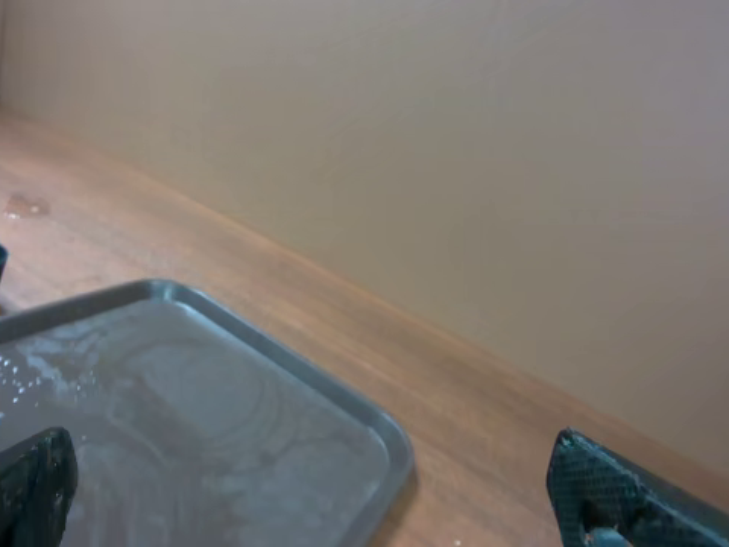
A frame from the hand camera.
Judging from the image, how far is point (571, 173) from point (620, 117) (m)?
0.068 m.

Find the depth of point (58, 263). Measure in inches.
18.0 in.

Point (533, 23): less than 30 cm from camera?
No.

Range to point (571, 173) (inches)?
21.7 in.

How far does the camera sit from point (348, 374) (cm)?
47.6 cm.

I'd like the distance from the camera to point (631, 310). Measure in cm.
56.1 cm.

